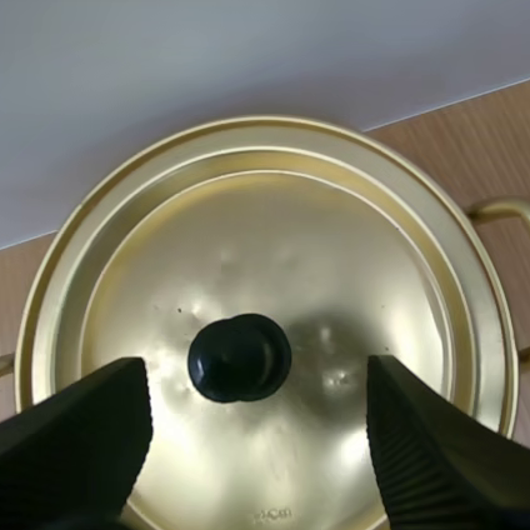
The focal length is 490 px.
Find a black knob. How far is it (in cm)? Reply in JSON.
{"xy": [239, 359], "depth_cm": 13.7}
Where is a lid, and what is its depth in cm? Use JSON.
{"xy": [291, 221], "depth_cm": 16.5}
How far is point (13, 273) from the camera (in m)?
0.264
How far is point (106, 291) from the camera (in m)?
0.178
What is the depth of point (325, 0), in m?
0.138
